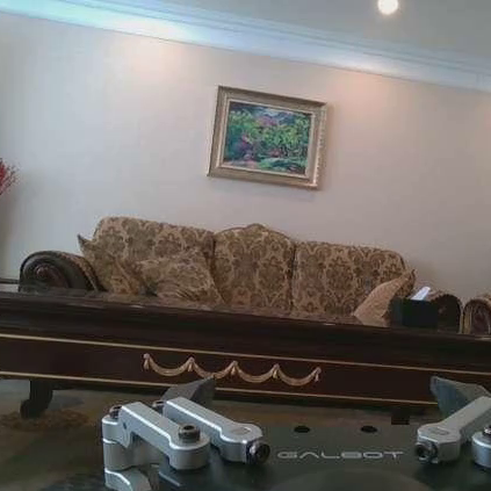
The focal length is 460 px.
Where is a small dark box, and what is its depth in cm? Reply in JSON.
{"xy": [409, 312], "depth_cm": 144.8}
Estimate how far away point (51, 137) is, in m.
3.14
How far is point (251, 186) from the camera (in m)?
3.33
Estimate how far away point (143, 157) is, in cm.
322.7
